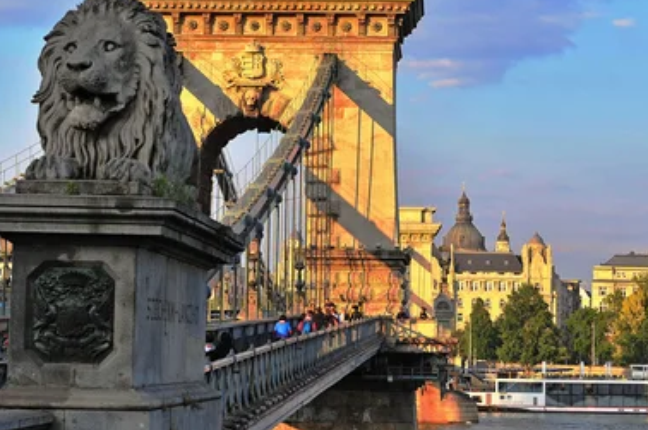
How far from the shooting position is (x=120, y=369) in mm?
8545

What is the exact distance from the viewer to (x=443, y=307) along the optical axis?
183ft

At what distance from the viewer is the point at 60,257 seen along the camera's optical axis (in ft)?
28.3

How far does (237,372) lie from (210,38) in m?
28.1

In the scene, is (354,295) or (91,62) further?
(354,295)

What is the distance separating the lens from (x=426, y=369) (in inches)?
1442

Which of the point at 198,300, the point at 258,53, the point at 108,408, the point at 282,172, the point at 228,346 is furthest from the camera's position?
the point at 258,53

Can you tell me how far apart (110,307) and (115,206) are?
53 cm

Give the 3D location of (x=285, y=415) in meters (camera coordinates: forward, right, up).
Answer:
(17.29, -0.39, -2.02)

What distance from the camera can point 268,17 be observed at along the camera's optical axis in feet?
137

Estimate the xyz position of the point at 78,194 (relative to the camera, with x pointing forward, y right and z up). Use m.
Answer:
(8.58, -1.23, 0.10)

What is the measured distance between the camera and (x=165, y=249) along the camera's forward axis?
29.5ft

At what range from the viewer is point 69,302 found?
8.64 metres

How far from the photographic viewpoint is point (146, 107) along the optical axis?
353 inches

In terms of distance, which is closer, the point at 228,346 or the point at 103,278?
the point at 103,278

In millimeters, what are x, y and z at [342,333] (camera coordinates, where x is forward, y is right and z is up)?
(28098, 297, -1944)

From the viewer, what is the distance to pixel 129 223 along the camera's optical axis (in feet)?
27.9

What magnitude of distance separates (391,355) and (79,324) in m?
28.6

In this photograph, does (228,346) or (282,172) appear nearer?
(228,346)

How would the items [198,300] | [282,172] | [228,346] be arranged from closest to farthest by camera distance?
[198,300] < [228,346] < [282,172]

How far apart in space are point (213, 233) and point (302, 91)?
3177 cm

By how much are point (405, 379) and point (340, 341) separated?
379 inches

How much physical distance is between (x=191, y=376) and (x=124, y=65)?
2005 mm
